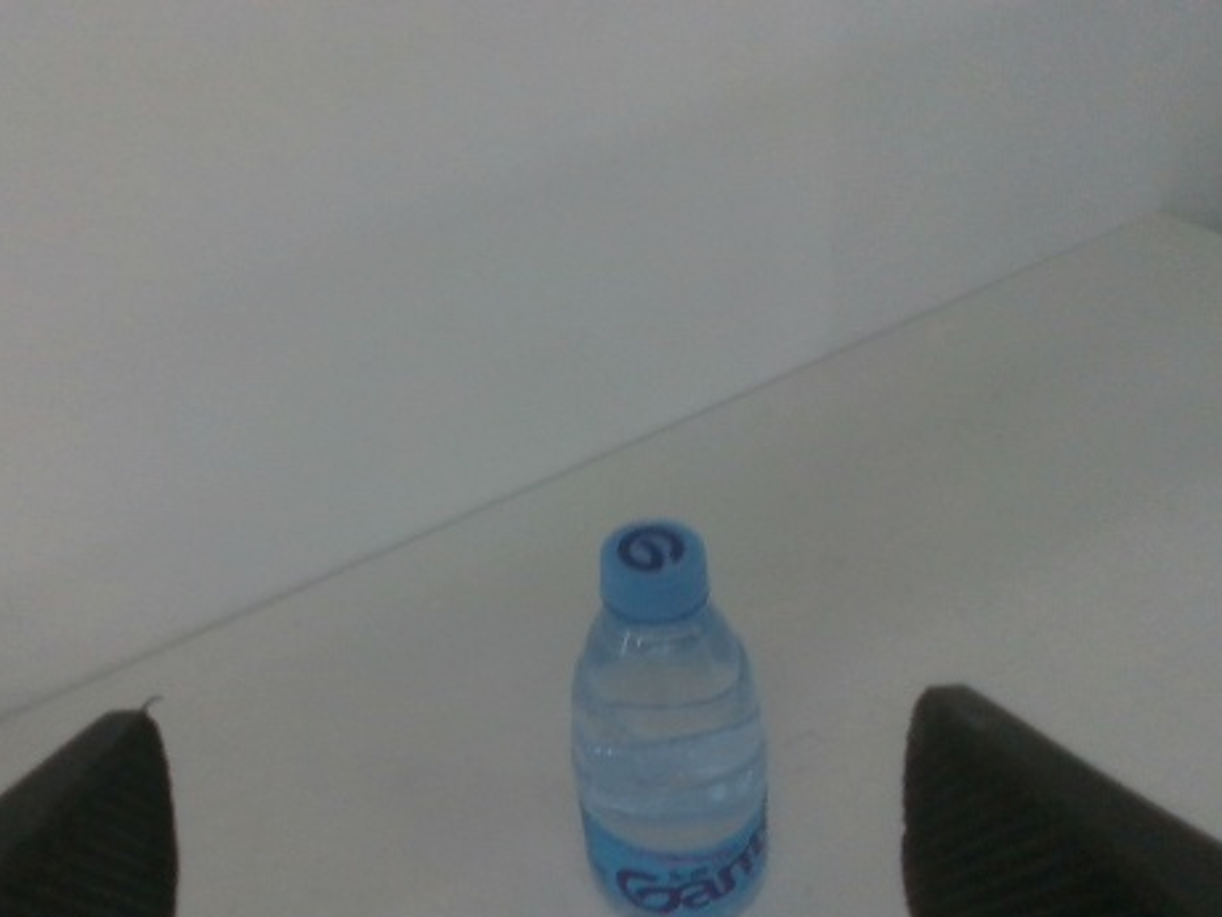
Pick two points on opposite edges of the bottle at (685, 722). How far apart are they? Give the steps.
Physical size: about 6.1 cm
Endpoints: (572, 722), (761, 722)
Size in pixels = 761 - 572 = 189 px
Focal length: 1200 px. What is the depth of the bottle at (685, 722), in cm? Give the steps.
Depth = focal length * physical size / size in pixels = 1200 * 6.1 / 189 = 38.7 cm
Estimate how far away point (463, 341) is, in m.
0.570
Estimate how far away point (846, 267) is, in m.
0.662
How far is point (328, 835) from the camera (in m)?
0.484
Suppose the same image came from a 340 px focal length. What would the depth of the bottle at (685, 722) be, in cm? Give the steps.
Depth = focal length * physical size / size in pixels = 340 * 6.1 / 189 = 11.0 cm
